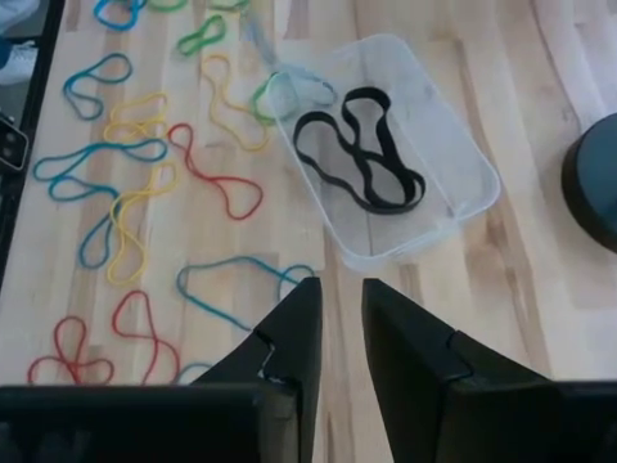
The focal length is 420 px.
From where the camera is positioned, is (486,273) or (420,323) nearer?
(420,323)

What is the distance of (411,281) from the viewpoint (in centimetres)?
38.7

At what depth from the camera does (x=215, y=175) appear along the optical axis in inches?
17.23

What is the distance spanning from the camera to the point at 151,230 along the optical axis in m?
0.420

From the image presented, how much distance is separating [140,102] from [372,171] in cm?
27.6

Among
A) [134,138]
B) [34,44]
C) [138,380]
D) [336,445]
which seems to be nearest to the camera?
[336,445]

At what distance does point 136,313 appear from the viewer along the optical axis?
391mm

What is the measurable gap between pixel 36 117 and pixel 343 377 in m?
0.441

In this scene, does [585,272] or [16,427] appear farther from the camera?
[585,272]

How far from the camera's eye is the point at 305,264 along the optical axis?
0.399 meters

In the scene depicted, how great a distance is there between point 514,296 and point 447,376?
1.176 feet

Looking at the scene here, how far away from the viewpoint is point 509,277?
0.384 metres

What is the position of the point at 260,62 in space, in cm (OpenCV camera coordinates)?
(-5.6, -19.7, 48.6)

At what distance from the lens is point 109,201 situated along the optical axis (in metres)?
0.434

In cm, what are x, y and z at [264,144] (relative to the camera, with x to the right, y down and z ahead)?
(-4.8, -9.3, 44.7)

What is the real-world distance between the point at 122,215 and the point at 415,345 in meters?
0.413

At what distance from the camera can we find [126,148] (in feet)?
1.492

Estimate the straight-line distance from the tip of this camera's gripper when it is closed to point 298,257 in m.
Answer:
0.293

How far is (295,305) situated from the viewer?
0.286ft

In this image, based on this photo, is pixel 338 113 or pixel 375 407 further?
pixel 338 113

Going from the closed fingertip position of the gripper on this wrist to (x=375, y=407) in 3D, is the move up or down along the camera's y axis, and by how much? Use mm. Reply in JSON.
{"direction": "down", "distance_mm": 130}

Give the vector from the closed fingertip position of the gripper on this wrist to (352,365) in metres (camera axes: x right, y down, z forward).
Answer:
(0.027, 0.099, 0.255)

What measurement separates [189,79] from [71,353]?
315 mm

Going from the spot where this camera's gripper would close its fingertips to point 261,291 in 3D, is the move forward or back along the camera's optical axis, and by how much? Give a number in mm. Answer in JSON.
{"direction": "forward", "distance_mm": 283}

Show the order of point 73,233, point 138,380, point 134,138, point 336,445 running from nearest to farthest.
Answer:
1. point 336,445
2. point 138,380
3. point 73,233
4. point 134,138

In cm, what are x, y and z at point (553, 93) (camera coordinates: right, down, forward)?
(26.6, -15.0, 44.9)

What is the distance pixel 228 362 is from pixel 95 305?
1.262 feet
